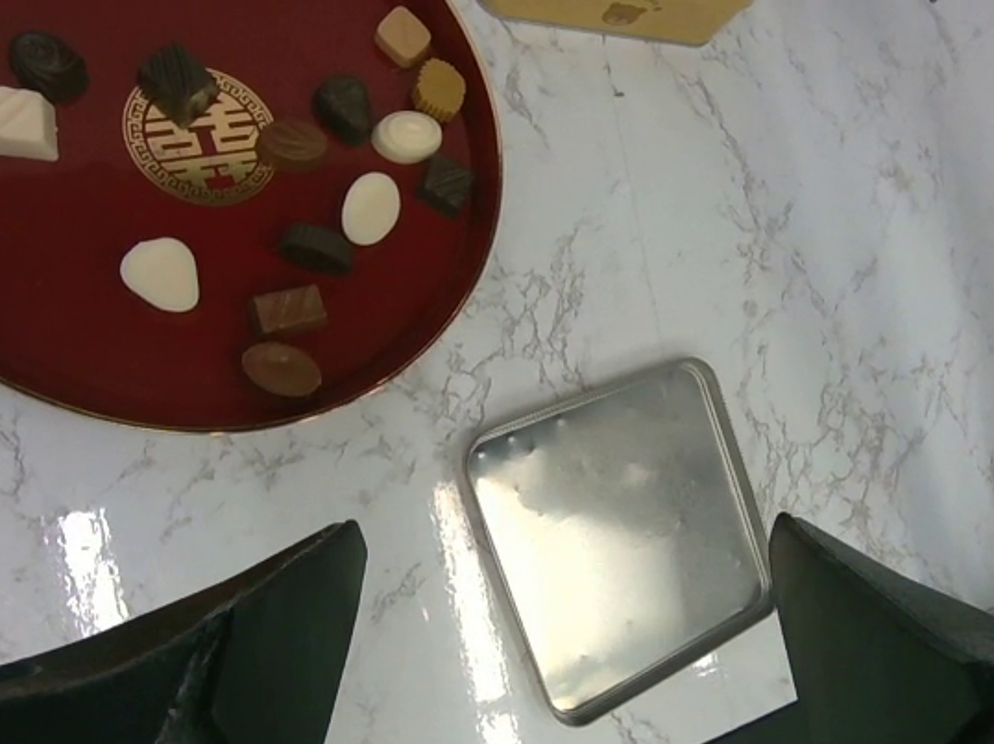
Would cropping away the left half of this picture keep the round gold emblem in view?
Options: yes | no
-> no
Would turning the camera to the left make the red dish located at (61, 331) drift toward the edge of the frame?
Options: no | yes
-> no
